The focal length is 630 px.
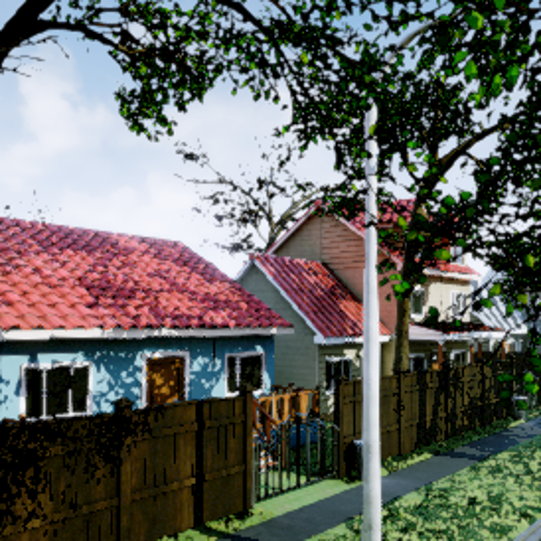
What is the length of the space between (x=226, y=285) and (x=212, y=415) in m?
10.2

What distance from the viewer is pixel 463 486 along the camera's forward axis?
15.7 metres

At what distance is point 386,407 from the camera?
711 inches

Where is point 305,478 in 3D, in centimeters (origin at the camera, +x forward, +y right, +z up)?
(1583, 84, -529)

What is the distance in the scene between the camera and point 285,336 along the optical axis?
25059 millimetres

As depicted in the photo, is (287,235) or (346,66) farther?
(287,235)

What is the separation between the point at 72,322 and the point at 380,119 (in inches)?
478

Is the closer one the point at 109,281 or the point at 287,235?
the point at 109,281

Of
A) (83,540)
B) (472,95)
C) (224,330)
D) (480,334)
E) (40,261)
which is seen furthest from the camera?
(480,334)

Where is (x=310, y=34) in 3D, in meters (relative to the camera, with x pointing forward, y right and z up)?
(7.53, 0.46, 2.75)

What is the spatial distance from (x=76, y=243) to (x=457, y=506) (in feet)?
43.0

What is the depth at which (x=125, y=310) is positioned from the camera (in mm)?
16738

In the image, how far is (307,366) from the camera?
24.3 metres

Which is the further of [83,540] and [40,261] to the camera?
[40,261]

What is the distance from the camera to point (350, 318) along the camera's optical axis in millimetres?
26309

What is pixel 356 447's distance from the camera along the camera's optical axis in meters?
16.1

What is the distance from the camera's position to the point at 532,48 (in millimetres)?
4243

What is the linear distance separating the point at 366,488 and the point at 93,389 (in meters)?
8.15

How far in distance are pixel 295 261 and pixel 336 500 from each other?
1497 cm

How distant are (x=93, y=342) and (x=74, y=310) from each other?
38.6 inches

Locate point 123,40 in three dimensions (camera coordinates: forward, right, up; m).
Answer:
(10.36, -2.43, 3.74)

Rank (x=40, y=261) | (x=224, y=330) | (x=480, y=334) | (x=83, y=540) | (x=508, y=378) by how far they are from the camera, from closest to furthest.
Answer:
1. (x=508, y=378)
2. (x=83, y=540)
3. (x=40, y=261)
4. (x=224, y=330)
5. (x=480, y=334)

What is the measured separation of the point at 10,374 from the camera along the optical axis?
1397cm
